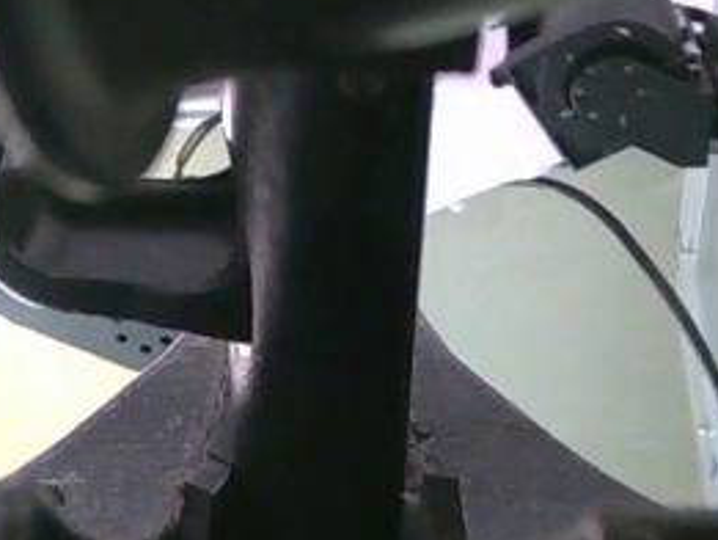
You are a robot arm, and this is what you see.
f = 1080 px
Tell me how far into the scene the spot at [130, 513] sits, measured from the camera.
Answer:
Approx. 7.9cm
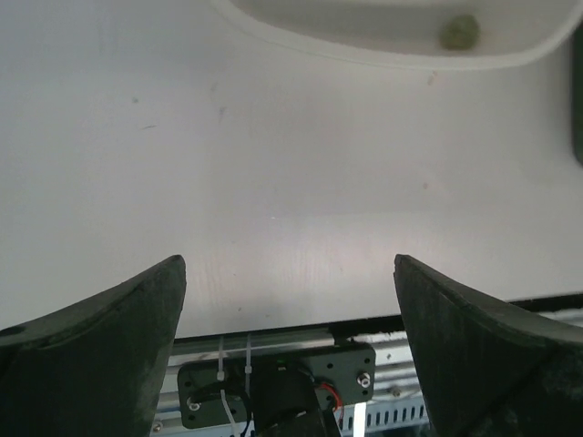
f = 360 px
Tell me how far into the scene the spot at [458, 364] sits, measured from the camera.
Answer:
Approx. 9.1cm
